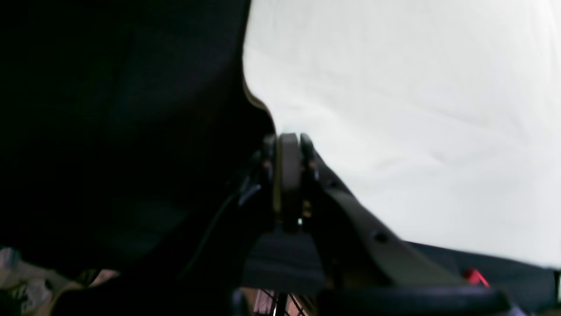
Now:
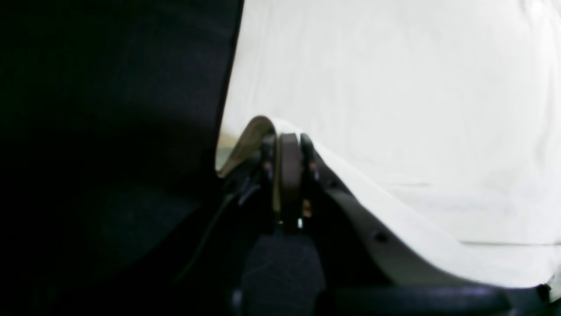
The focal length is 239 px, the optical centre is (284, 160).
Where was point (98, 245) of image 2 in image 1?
[148, 137]
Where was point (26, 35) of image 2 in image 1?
out of view
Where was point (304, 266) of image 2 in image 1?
hidden
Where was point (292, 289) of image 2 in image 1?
hidden
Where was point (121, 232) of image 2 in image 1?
[168, 128]
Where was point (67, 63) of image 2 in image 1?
out of view
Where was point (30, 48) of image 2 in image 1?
out of view
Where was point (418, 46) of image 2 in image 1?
out of view
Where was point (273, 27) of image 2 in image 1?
out of view
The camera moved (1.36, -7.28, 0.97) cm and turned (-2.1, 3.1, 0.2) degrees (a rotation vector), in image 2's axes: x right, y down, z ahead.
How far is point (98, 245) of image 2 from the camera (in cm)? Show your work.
In image 1: (148, 137)
Lens distortion: small
With the camera's turn undone = (148, 137) rotated by (2.1, -3.1, -0.2) degrees = (130, 128)
Parallax in y = 128 − 245 = -117 px
Pixels from centre = 128 − 160 = -32 px
Depth = (focal length × move down − pixels from centre × move ahead) ÷ parallax = (239 × (-7.28) − (-32) × 0.97) ÷ (-117) = (-1739.92 − (-31.04)) ÷ (-117) = -1708.88 ÷ (-117) = 14.6 cm
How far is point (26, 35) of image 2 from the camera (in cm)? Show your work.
In image 1: out of view, so can't triangulate
Depth ≈ 14.1 cm
